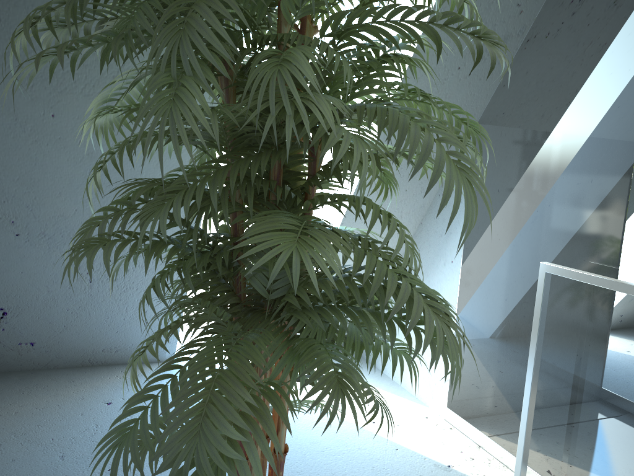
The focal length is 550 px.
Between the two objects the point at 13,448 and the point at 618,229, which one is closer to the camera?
the point at 618,229

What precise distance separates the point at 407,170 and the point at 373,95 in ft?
1.24

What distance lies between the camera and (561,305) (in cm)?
195

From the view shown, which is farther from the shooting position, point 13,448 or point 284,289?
point 13,448

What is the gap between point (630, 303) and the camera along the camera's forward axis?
1.70m

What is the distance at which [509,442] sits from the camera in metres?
2.18

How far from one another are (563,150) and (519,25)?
53 centimetres

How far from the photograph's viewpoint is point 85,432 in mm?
2230

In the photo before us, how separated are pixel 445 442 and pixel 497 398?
0.31 m

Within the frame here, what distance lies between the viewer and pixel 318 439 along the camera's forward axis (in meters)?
2.31

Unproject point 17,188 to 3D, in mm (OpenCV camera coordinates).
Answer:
(-1102, -183, 2021)

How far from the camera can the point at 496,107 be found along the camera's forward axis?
7.48 ft

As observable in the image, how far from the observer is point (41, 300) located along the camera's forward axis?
247 centimetres

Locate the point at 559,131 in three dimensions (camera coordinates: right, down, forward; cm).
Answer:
(87, -38, 197)

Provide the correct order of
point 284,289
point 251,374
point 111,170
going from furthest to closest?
point 111,170
point 284,289
point 251,374

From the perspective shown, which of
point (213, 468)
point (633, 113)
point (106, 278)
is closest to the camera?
point (213, 468)

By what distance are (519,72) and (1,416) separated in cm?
255

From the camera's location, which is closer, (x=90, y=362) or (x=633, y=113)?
(x=633, y=113)

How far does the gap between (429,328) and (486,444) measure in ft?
5.59

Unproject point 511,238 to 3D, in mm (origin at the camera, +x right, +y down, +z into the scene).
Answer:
(775, 4, 2185)

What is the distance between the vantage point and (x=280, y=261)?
773mm

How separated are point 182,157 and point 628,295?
5.31 feet

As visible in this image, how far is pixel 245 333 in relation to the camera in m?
1.04
